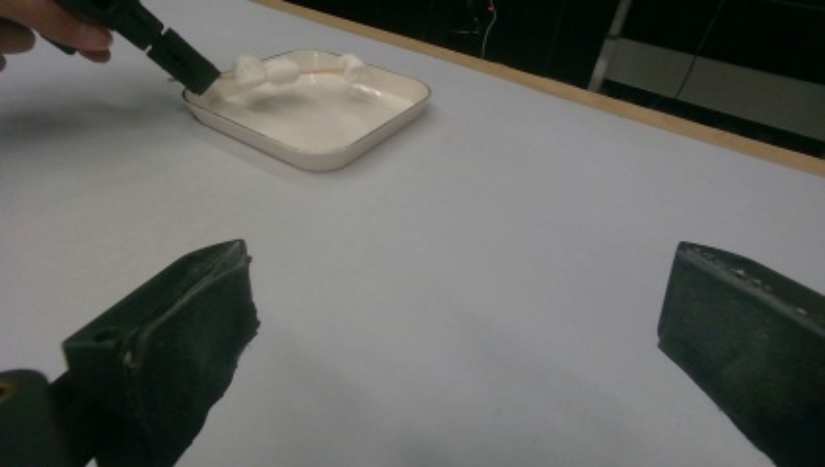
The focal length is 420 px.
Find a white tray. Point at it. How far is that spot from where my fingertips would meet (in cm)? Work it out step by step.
Where the fingertips would meet: pixel (445, 258), depth ≈ 11.2 cm
White tray: pixel (314, 121), depth ≈ 32.4 cm
Ahead = object depth − fingertip depth = 32.4 − 11.2 = 21.2 cm
Right of the fingertips ≈ -8.4 cm
Down from the fingertips ≈ -9.2 cm
Straight-line distance = √(ahead² + right² + down²) = √(21.2² + (-8.4)² + (-9.2)²) = 24.6 cm
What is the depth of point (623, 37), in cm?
147.6
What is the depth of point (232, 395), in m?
0.159
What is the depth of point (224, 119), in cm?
28.1
